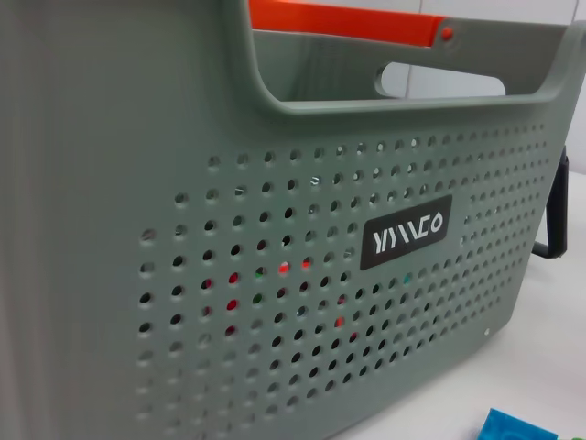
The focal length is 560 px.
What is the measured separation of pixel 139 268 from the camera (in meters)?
0.163

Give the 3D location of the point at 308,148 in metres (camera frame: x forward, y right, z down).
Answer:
(0.184, 0.007, -0.025)

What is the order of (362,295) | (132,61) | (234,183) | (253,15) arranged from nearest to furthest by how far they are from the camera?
(132,61)
(234,183)
(362,295)
(253,15)

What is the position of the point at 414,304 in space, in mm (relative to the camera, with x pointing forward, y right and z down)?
(259, 59, 37)

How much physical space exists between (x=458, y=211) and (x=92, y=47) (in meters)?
0.181

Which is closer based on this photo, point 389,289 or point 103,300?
point 103,300

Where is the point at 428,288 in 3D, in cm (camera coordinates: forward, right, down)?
(26.2, 6.6, 3.0)

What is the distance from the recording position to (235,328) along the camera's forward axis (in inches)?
7.62

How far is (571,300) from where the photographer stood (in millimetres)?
429

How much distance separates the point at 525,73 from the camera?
14.30 inches

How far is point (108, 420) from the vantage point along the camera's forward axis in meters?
0.174

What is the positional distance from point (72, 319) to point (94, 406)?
0.032m

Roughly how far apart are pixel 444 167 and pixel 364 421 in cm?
13.0

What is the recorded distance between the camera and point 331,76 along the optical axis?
18.92 inches

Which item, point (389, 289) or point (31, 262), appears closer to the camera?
point (31, 262)

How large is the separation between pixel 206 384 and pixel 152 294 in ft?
0.146

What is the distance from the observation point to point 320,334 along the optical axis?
0.725 feet

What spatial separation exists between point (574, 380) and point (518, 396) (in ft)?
0.148

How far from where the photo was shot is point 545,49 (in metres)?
0.350

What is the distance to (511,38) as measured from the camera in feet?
1.207

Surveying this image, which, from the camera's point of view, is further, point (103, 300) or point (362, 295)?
point (362, 295)

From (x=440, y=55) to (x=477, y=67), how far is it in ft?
0.110

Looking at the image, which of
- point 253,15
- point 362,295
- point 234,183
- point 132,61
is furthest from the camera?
point 253,15
